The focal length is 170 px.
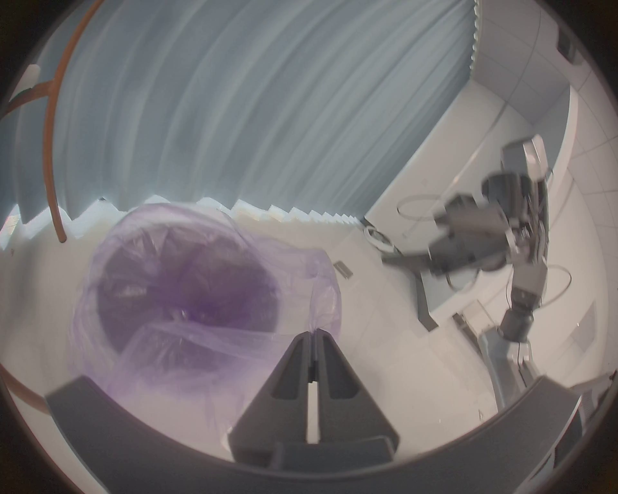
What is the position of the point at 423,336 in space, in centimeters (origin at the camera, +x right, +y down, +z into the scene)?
(71.7, 56.6, 84.1)

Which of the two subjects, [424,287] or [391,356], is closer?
[391,356]

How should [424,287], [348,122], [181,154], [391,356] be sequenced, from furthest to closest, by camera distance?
[424,287] > [348,122] > [391,356] > [181,154]

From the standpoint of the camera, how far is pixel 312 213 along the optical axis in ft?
4.353

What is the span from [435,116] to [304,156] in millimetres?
1720

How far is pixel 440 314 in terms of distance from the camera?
0.884 metres

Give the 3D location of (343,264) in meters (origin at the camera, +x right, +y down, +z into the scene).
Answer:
(0.206, 0.108, 0.974)

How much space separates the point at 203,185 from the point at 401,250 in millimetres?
2130

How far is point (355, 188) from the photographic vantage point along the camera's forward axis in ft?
4.485

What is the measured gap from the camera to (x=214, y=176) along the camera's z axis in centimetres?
58.8

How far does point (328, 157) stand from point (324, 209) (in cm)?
48.1

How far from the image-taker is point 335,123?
0.697 m

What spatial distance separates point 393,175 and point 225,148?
70.75 inches

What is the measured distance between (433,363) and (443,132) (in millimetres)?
2349

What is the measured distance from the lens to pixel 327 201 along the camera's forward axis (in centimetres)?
124.5

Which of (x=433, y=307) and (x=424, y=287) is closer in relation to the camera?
(x=433, y=307)

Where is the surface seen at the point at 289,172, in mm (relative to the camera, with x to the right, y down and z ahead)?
(-95, -366, 775)

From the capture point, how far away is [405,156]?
5.076ft

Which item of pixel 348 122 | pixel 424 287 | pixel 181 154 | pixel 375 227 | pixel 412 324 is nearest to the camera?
pixel 181 154

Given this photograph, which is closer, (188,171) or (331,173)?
(188,171)

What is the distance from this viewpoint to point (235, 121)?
469mm

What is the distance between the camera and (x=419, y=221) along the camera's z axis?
5.879 ft

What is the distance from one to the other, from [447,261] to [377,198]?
2.059 metres
